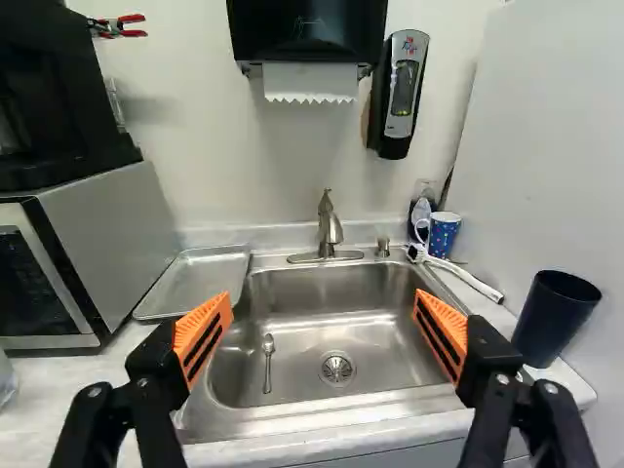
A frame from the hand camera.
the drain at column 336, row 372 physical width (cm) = 9.2
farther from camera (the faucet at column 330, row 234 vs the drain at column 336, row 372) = drain
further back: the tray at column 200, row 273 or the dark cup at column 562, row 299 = tray
